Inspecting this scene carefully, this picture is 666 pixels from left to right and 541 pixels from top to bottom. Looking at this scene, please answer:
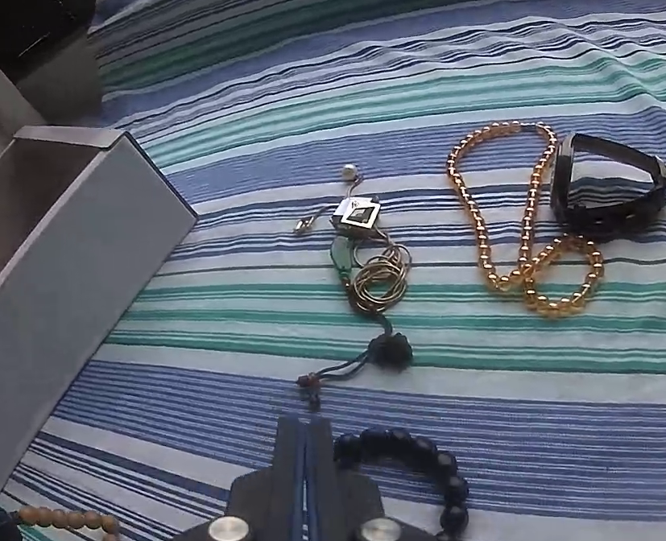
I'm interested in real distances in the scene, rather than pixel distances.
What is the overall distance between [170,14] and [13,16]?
524mm

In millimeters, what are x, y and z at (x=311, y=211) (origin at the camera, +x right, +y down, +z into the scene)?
(-15, -42, 346)

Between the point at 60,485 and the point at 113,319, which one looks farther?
the point at 113,319

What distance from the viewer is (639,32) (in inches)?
12.80

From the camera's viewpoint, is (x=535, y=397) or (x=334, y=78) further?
(x=334, y=78)

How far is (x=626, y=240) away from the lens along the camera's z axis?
0.767ft

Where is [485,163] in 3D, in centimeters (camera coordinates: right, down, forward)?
(10.0, -7.1, 30.7)

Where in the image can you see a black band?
(610, 194)

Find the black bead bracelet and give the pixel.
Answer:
(429,468)

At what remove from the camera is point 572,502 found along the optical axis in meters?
0.173

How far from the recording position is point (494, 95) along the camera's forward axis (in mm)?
346

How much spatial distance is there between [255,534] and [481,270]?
0.213 meters

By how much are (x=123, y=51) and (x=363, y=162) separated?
50.3 centimetres

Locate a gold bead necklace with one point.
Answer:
(526, 226)

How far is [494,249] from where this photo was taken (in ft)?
0.874

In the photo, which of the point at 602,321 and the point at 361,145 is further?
the point at 361,145

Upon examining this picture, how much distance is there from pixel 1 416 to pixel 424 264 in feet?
1.042

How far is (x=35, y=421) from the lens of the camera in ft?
1.047

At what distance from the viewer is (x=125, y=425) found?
0.292 m

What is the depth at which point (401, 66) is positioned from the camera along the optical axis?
1.371 ft
